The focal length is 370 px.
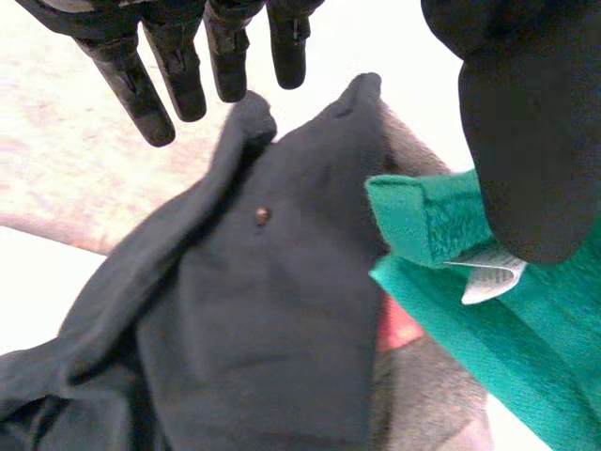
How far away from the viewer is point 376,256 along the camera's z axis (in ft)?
0.67

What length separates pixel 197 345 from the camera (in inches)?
8.89

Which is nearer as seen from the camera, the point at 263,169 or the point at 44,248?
the point at 263,169

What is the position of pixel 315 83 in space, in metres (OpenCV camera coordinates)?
(0.018, -0.176, 0.445)

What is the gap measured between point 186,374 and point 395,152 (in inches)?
7.68

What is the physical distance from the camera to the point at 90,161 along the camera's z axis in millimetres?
499

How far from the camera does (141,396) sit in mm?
226

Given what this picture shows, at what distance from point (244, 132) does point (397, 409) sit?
25.1 cm

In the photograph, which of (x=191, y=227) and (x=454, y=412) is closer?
(x=454, y=412)

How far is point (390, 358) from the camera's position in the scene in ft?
0.68

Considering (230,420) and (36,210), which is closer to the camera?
(230,420)

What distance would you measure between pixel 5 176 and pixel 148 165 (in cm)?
17.7

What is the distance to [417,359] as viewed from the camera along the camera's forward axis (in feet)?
0.65

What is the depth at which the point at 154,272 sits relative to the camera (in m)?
0.27

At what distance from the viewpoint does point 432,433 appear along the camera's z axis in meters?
0.17

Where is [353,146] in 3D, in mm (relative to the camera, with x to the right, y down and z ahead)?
(34, -54, 240)

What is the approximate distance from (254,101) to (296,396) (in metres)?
0.27

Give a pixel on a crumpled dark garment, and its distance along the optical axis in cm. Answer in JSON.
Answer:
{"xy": [262, 310], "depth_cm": 21.9}
